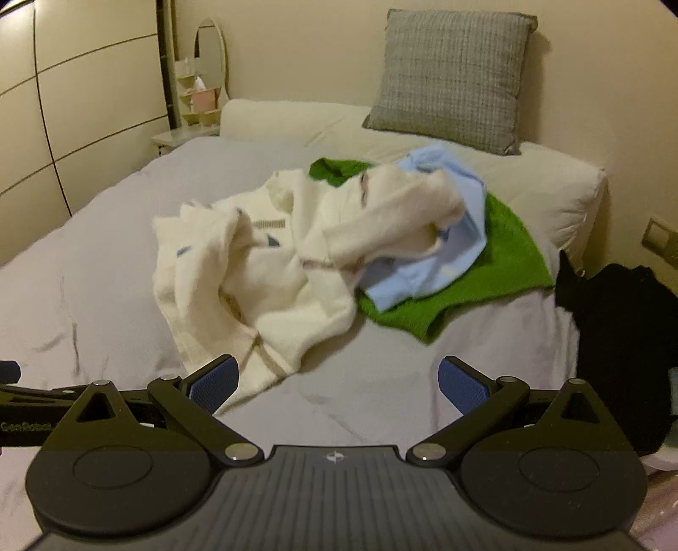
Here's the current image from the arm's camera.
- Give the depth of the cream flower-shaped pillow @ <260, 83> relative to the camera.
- No cream flower-shaped pillow in view, so I can't say.
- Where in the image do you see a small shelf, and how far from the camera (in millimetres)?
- <187, 96>, 1479 millimetres
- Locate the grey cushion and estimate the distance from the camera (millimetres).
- <454, 81>, 576 millimetres
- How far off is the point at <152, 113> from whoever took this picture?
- I'd estimate 1520 millimetres.
